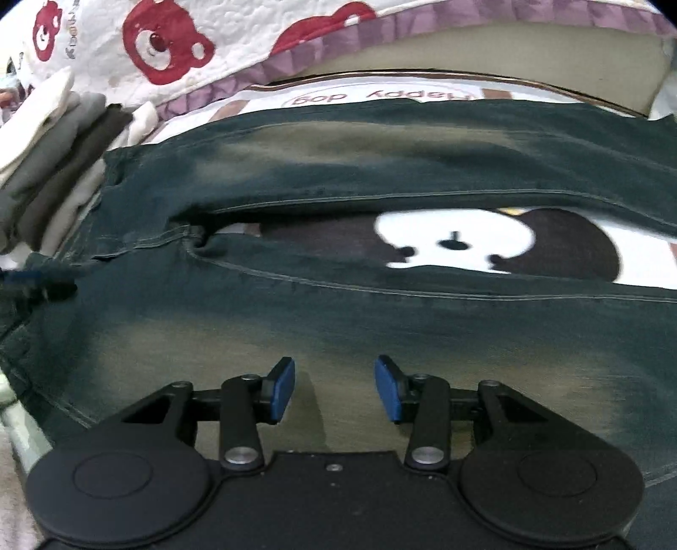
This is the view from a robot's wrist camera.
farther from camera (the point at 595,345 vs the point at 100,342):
The point at 100,342
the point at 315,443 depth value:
0.140 m
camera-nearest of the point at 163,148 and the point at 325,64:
The point at 163,148
